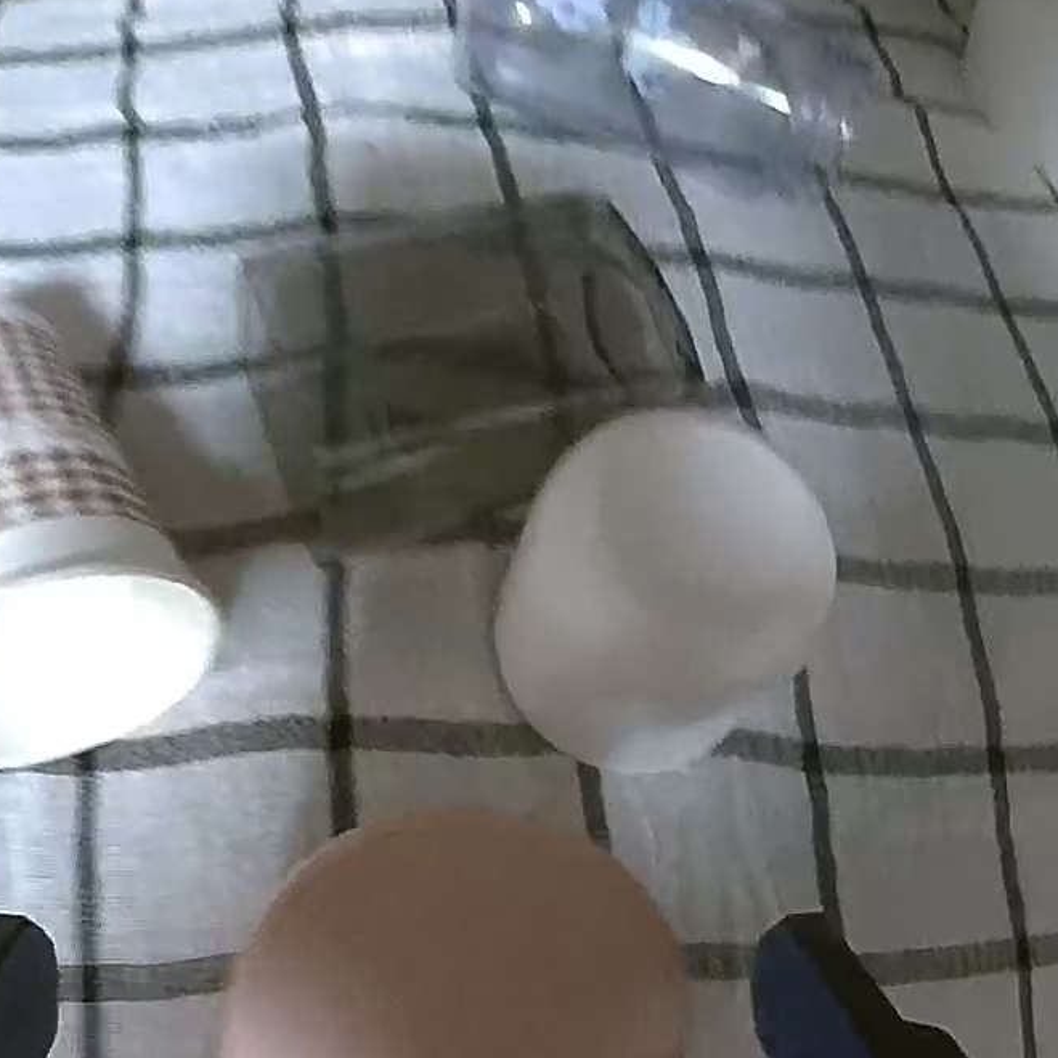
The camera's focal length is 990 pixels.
If you flipped this picture across its horizontal axis, on which side of the plaid paper cup @ <18, 638> would the white cup @ <670, 580> be: right or left? Answer: right
If the column index for the plaid paper cup @ <18, 638> were accidentally copied from the white cup @ <670, 580>, would it be too large or too small, with columns numbered left to right? Answer: too large
